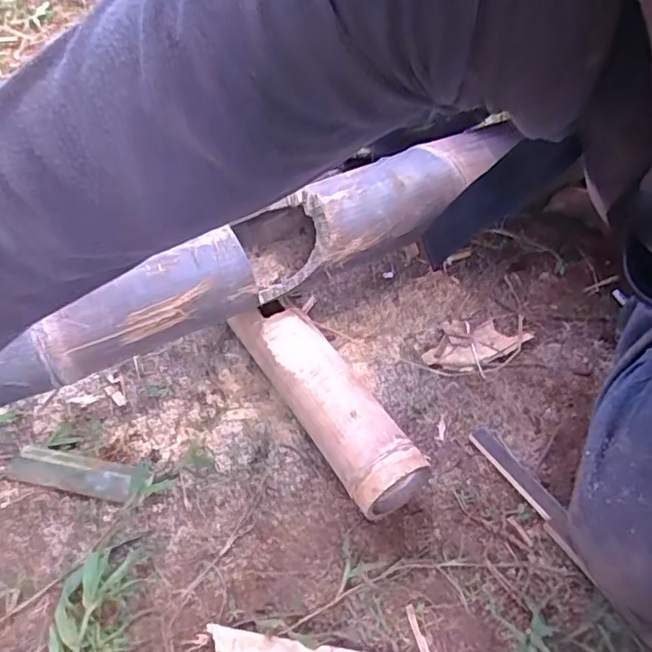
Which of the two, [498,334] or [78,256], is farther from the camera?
[498,334]

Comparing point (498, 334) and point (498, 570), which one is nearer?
point (498, 570)

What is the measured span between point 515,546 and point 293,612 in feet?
0.648

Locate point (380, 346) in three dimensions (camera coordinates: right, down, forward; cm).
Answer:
(6.1, 2.3, 64.5)

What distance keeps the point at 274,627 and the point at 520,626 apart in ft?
0.651

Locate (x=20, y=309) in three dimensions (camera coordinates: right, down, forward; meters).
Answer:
(-0.135, -0.007, 0.257)

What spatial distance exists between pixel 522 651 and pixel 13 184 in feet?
1.481

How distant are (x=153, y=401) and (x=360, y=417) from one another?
0.749 ft

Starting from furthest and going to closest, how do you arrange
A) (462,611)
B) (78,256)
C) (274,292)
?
1. (274,292)
2. (462,611)
3. (78,256)

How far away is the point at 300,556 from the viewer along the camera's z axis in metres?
0.499

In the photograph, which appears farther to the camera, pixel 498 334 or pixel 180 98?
pixel 498 334

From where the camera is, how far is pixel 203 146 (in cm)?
21.9

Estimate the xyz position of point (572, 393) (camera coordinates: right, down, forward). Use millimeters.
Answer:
(255, 69, 602)

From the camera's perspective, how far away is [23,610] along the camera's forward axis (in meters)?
0.473

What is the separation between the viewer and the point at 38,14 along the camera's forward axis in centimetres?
112.5

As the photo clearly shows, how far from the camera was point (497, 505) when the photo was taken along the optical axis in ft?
1.738

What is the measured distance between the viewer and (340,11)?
186 millimetres

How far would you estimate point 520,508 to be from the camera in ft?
1.732

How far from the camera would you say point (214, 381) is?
1.995 ft

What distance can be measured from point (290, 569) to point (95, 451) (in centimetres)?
22.5

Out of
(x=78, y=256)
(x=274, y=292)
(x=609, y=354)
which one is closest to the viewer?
(x=78, y=256)

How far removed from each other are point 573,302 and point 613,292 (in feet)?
0.161

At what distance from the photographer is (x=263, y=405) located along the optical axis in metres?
0.587
